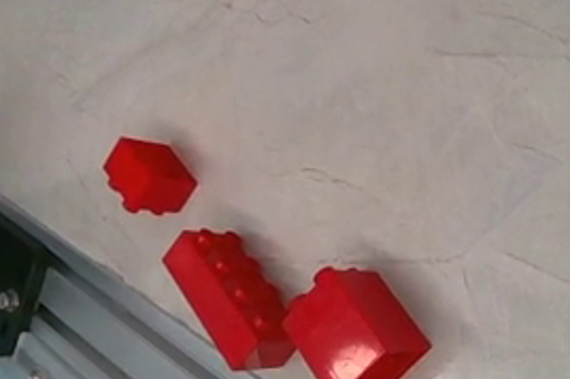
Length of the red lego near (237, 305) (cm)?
6.8
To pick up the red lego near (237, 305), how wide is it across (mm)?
31
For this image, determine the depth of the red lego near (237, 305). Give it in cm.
34.0
